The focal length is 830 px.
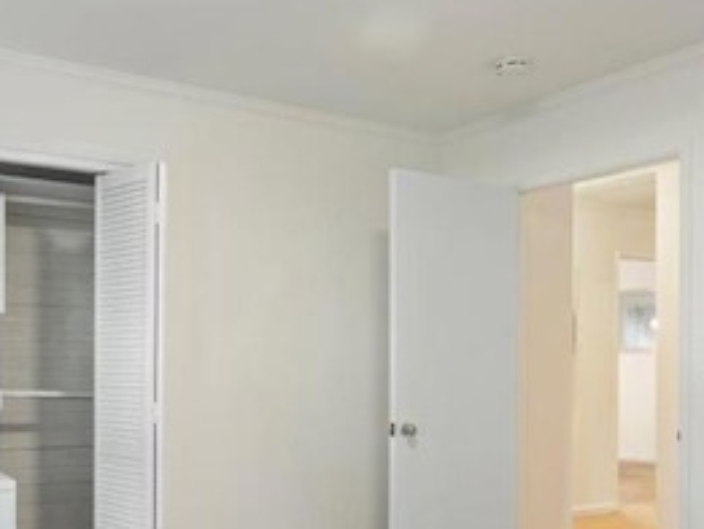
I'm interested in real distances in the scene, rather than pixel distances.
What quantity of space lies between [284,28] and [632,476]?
6991mm

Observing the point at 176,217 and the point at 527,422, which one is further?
the point at 527,422

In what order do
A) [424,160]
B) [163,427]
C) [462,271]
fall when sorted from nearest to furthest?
[163,427]
[462,271]
[424,160]

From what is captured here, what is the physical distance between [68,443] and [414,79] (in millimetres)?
2523

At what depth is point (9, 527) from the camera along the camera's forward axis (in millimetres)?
3094

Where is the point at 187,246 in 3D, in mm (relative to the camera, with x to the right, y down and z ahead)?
(-771, -73, 3803)

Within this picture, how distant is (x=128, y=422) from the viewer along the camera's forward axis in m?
3.30

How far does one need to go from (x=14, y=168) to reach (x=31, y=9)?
92 centimetres

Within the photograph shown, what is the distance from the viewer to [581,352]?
6746 millimetres

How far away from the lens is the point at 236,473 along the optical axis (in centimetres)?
383

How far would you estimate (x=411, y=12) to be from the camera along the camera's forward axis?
3154 mm

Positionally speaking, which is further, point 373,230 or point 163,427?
point 373,230

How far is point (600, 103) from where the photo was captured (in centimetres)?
401

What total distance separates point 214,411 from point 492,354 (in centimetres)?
139

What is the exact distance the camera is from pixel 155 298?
327 centimetres

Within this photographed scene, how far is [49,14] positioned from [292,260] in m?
1.66

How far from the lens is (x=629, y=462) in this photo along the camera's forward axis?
9.57 m

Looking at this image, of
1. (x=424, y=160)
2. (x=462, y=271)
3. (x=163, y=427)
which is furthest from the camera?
(x=424, y=160)

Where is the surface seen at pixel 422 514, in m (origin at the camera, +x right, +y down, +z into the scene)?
(0.31, 1.14, 3.74)

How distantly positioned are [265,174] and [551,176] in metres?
1.37

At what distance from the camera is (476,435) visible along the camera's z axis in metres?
4.04

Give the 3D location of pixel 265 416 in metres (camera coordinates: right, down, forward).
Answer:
(-0.43, 0.75, 3.97)

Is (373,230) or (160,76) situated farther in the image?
(373,230)
